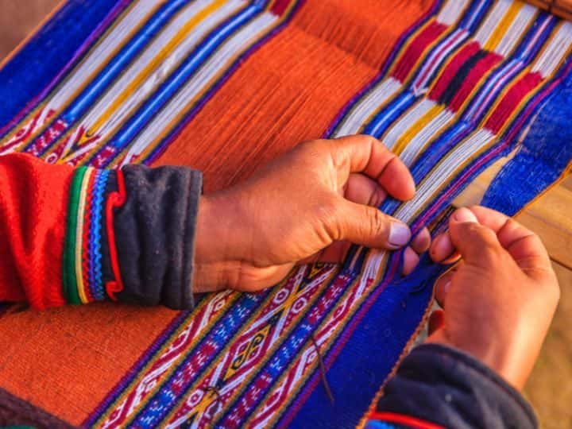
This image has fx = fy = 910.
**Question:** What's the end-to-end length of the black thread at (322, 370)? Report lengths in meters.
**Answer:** 0.050 meters

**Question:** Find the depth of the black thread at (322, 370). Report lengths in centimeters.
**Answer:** 64.8 centimeters

